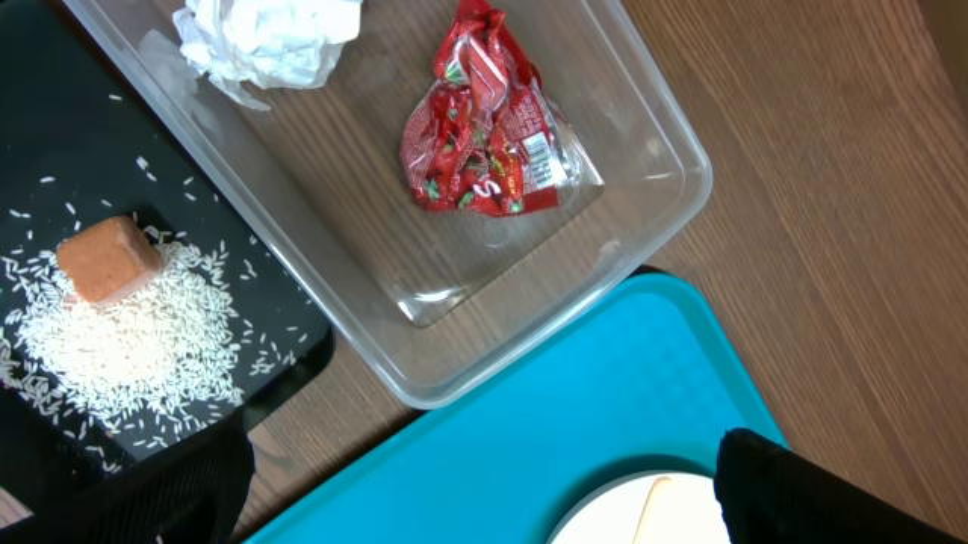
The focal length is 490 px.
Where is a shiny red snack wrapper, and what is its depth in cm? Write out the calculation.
Pixel: (481, 153)
Edges: (406, 126), (544, 96)
Apparent span = sqrt((544 - 406)**2 + (126 - 96)**2) = 141 px
True span ~ 8.5 cm
Depth = focal length * true span / apparent span = 490 * 8.5 / 141 = 29.5 cm
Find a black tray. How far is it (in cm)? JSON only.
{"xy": [79, 135], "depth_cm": 27.2}
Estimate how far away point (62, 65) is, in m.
0.27
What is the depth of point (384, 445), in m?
0.32
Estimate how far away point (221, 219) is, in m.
0.29
